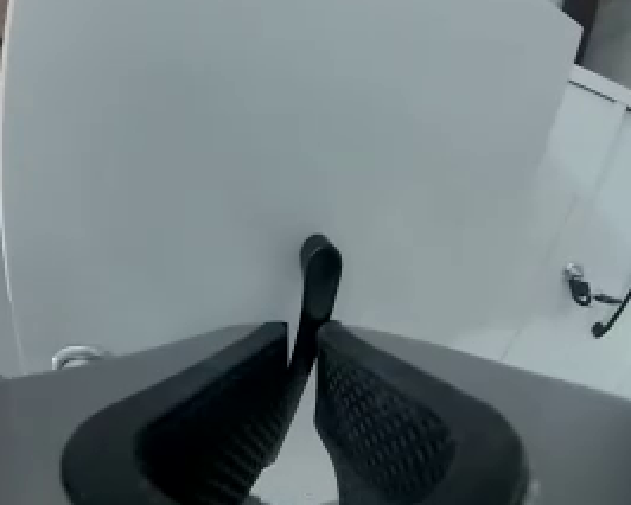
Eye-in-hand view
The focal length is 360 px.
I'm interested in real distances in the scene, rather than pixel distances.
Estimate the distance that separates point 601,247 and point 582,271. Approximately 1.1 in
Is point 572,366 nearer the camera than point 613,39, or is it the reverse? Point 572,366
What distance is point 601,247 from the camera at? Approximately 10.9 in
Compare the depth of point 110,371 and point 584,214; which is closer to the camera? Point 110,371
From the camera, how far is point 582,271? Approximately 11.3 in
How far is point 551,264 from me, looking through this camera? Approximately 11.4 in
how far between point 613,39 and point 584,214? Approximately 23.6 in
